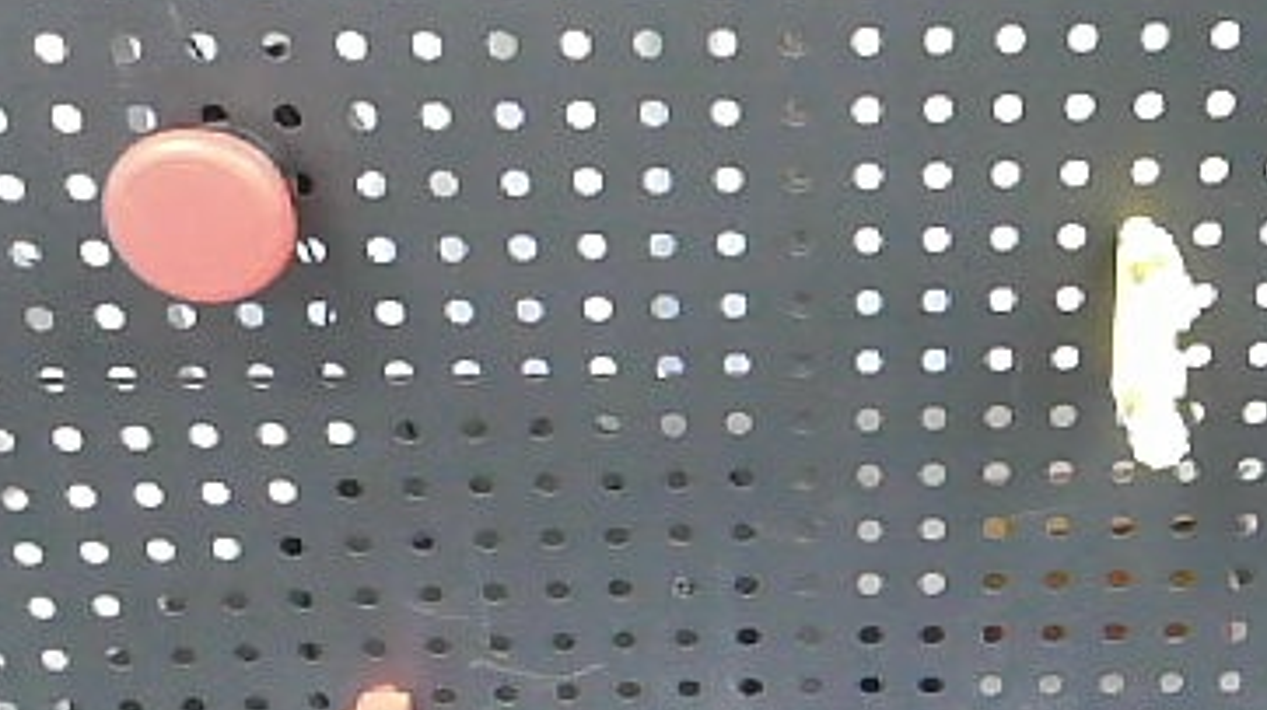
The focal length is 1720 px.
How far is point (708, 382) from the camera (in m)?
0.412
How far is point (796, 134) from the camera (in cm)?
38.6
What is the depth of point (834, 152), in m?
0.388
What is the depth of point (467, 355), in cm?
40.4
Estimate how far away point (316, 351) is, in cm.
40.3
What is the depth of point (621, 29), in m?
0.372
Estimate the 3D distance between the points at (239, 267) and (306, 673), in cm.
12.6
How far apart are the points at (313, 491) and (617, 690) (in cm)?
9.3
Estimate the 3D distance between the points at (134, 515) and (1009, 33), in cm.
24.2
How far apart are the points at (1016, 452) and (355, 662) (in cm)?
17.9
